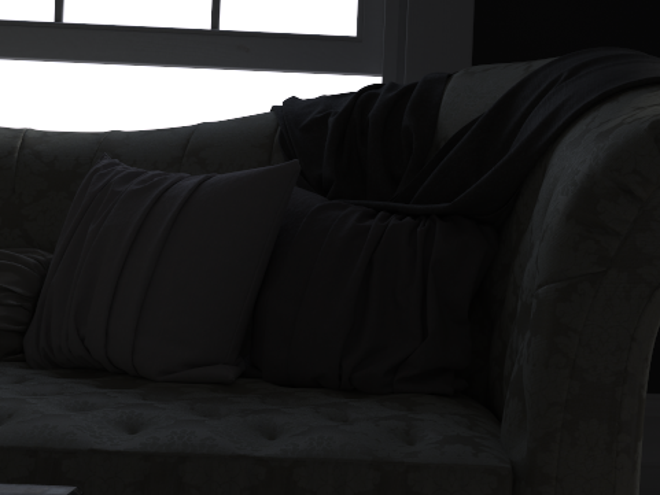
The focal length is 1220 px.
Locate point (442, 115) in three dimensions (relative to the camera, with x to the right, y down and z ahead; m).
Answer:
(0.24, -0.28, 2.57)

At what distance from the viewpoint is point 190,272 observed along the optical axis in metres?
2.32

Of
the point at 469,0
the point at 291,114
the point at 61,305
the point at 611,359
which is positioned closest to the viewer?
the point at 611,359

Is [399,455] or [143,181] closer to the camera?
[399,455]

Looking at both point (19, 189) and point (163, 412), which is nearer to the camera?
point (163, 412)

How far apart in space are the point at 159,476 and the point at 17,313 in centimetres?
92

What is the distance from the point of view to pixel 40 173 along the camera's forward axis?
110 inches

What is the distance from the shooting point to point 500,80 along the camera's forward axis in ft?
8.21

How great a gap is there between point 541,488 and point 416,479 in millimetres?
179

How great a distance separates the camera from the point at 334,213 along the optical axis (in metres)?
2.43

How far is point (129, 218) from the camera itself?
2419 mm

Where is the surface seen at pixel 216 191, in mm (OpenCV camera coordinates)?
(-219, -109, 2388)

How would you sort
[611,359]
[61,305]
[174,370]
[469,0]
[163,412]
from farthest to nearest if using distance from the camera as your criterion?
1. [469,0]
2. [61,305]
3. [174,370]
4. [163,412]
5. [611,359]

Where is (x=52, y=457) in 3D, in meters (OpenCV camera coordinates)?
(-0.39, 0.30, 1.79)

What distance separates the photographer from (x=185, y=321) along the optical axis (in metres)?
2.30

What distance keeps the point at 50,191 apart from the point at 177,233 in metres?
0.53

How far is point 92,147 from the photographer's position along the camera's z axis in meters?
2.84

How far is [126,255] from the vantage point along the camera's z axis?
2379mm

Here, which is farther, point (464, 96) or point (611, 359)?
point (464, 96)

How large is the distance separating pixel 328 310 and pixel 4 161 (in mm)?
947

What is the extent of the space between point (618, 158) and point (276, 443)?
0.65 metres

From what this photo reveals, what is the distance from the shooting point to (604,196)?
172 cm

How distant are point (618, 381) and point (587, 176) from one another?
0.30 m
